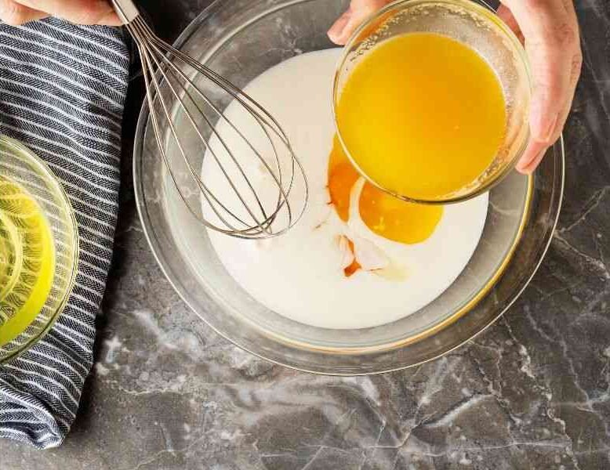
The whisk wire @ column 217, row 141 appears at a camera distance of 57.0 cm.
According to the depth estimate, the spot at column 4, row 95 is 56.0 cm from the camera.
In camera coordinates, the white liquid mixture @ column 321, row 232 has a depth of 56.0 cm.
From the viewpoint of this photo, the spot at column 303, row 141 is 56.0 cm away.
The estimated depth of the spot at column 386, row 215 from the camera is 55.6 cm.
